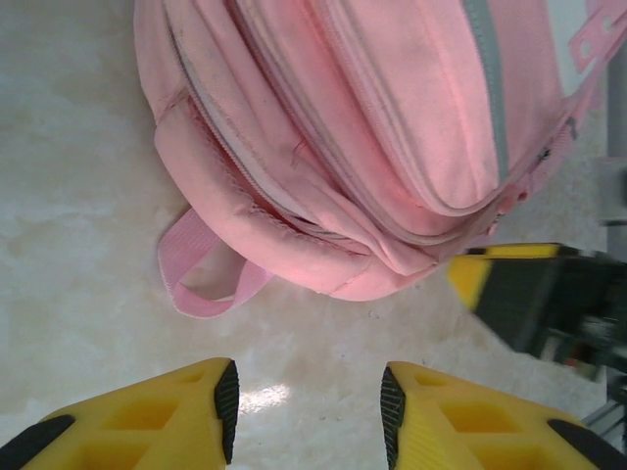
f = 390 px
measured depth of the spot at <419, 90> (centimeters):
18.4
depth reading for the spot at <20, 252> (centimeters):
18.0
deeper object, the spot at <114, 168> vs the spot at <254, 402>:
spot at <254, 402>
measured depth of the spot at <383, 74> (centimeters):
17.6
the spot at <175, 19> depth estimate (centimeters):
15.3
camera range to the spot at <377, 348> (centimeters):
31.1
